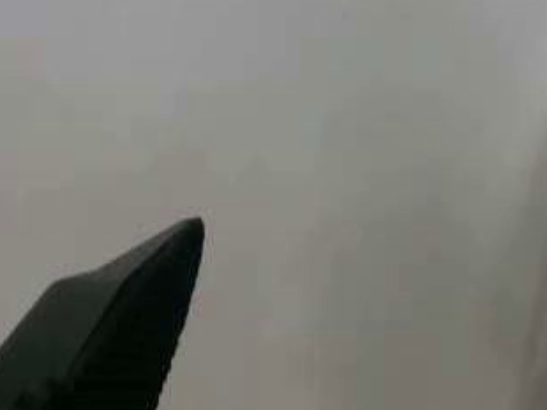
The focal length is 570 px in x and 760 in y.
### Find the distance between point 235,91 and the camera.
around 46.0 centimeters

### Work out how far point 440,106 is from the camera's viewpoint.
around 43.1 centimeters

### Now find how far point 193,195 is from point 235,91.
around 7.7 centimeters

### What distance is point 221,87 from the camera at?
around 46.2 centimeters

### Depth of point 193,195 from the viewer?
around 49.1 centimeters

